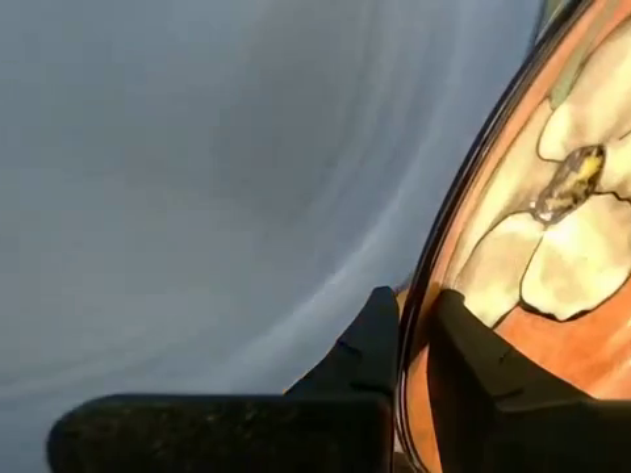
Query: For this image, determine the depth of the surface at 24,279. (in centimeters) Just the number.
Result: 14.1
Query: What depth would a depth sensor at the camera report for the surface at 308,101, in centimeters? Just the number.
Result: 12.8
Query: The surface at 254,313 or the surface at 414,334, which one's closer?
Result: surface at 414,334
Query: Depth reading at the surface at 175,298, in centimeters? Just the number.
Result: 15.2
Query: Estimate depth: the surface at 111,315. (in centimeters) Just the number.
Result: 15.1
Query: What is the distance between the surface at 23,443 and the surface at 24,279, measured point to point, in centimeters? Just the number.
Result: 7.1
